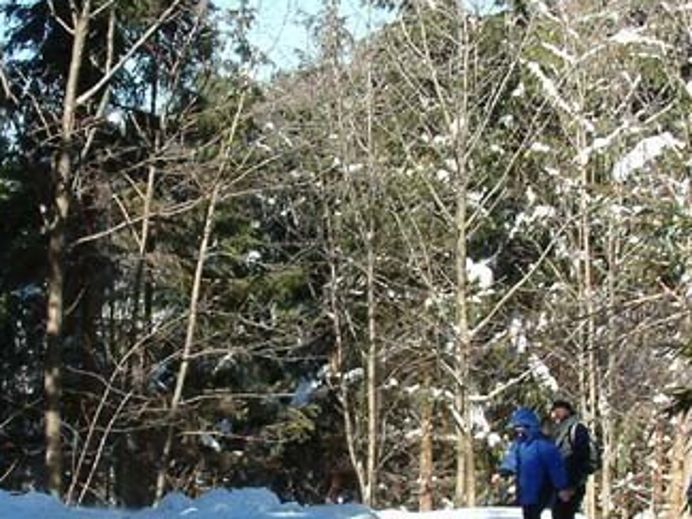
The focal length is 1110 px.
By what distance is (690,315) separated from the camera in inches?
509

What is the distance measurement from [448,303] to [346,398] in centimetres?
480

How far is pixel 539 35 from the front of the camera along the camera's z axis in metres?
22.0

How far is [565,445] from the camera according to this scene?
39.5 feet

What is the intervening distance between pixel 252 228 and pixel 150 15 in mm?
7015

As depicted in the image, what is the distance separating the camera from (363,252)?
24.6 metres

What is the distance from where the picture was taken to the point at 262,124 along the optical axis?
22.2 m

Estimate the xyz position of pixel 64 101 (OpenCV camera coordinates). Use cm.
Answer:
(-422, -237, 1671)

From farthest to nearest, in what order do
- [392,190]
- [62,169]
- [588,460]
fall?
[392,190], [62,169], [588,460]

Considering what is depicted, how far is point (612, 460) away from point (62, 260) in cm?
1108

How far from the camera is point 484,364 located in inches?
898

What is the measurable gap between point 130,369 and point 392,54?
7980 mm

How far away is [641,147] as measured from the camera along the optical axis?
20132mm

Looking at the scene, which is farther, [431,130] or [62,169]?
[431,130]

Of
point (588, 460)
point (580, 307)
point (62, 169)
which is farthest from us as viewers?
point (580, 307)

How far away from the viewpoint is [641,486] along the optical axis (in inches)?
1024

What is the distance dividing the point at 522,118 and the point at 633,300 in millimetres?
11752

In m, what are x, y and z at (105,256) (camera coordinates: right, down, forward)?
(-4.37, -0.05, 20.07)

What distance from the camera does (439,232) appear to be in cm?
2264

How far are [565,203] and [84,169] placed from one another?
921 centimetres

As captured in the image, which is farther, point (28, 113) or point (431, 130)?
point (431, 130)

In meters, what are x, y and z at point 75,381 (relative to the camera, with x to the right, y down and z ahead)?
(-5.10, 2.32, 20.73)
